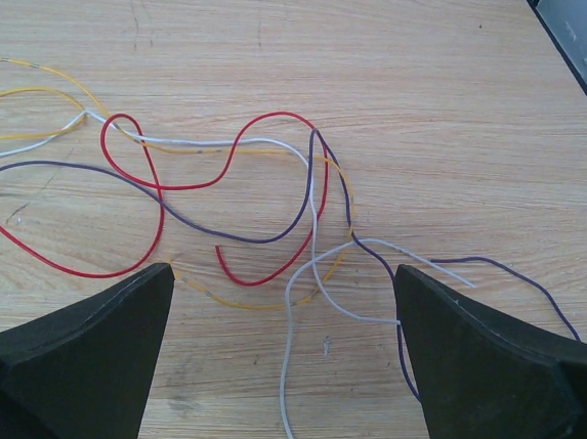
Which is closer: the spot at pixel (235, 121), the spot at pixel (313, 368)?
The spot at pixel (313, 368).
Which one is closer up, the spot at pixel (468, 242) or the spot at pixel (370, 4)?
The spot at pixel (468, 242).
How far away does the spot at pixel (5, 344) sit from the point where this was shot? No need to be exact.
Approx. 7 cm.
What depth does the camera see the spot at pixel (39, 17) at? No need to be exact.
Approx. 34 cm.
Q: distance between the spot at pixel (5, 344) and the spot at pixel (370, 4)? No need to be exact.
Approx. 40 cm.
